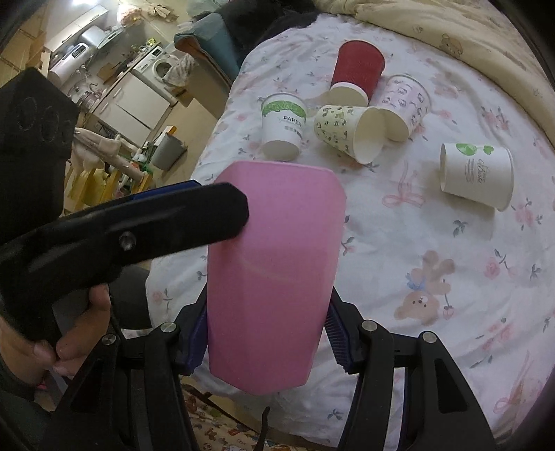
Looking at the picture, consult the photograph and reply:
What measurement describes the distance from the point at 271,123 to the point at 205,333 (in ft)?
0.851

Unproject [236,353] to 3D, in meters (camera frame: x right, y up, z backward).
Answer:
(-0.017, -0.055, -0.080)

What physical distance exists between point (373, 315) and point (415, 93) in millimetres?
257

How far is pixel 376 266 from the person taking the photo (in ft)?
0.654

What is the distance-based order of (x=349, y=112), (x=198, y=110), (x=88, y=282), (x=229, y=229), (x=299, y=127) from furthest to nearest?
(x=198, y=110) > (x=299, y=127) > (x=349, y=112) > (x=229, y=229) > (x=88, y=282)

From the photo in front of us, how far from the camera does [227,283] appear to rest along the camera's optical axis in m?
0.079

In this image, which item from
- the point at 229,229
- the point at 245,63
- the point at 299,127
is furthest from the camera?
the point at 245,63

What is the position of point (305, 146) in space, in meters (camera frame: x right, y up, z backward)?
(0.042, 0.114, -0.295)

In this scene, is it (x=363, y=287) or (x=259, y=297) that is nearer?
(x=259, y=297)

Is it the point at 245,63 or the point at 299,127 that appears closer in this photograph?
the point at 299,127

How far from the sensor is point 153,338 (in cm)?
6.3

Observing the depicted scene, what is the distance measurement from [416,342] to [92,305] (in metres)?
0.173

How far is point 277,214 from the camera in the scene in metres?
0.079

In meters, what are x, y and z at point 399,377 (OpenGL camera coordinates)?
(0.114, -0.137, -0.136)

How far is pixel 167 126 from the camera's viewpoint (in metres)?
1.875

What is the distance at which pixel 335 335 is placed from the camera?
8.3 centimetres

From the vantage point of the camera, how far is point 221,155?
34.9cm

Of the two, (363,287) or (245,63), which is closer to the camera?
(363,287)

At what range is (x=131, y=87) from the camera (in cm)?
165.6

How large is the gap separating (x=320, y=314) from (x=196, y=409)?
352 millimetres

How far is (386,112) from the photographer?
0.200m

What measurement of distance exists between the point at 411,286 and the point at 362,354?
0.147 meters

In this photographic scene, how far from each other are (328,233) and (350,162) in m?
0.205
